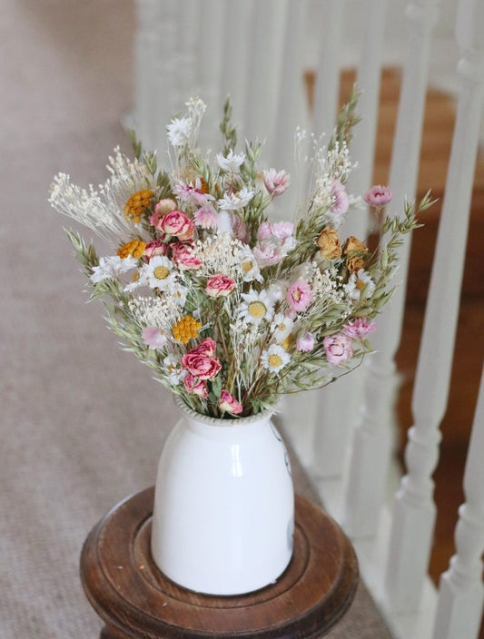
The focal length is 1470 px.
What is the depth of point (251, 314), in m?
1.168
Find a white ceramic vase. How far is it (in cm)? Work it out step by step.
Location: (222, 505)
Opposite edges: (222, 594), (224, 419)
Apparent span = √((224 - 222)² + (594 - 419)²) = 175 px
True span ≈ 14.8 cm
Depth = focal length × true span / apparent span = 1470 × 14.8 / 175 = 124.3 cm
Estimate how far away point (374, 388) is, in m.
1.678
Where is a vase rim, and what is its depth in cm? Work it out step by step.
Location: (220, 419)
Opposite edges: (176, 405), (270, 417)
Apparent span = √((270 - 176)² + (417 - 405)²) = 95 px
True span ≈ 7.8 cm
Depth = focal length × true span / apparent span = 1470 × 7.8 / 95 = 120.7 cm
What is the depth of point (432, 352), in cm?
153.2
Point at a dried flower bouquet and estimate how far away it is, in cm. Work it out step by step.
Location: (235, 266)
Opposite edges: (50, 201), (377, 312)
Apparent span = √((377 - 50)² + (312 - 201)²) = 345 px
True span ≈ 28.1 cm
Depth = focal length × true span / apparent span = 1470 × 28.1 / 345 = 119.7 cm
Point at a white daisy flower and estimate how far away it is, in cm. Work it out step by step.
Location: (112, 268)
Opposite edges: (90, 277), (136, 260)
Apparent span = √((136 - 90)² + (277 - 260)²) = 49 px
True span ≈ 4.0 cm
Depth = focal length × true span / apparent span = 1470 × 4.0 / 49 = 120.0 cm
